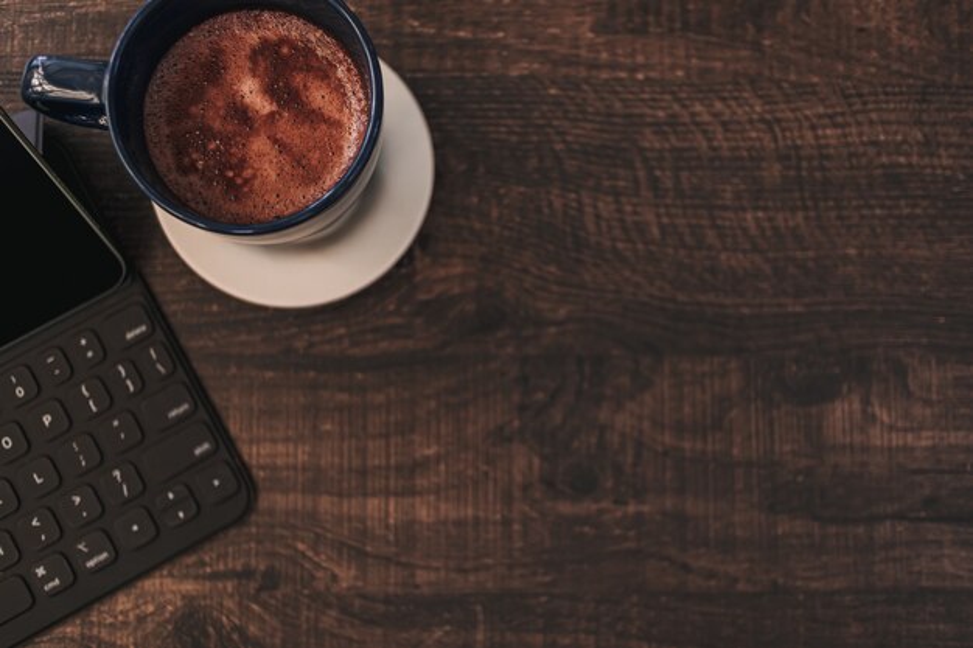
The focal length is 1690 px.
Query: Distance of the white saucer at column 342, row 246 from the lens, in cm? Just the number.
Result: 70.8
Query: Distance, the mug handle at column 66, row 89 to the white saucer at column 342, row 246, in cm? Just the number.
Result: 13.2
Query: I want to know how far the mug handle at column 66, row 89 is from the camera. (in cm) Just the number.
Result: 64.3
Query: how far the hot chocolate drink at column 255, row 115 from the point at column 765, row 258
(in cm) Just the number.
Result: 22.5
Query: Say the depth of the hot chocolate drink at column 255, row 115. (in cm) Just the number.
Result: 67.2
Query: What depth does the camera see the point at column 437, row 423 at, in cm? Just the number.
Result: 72.3
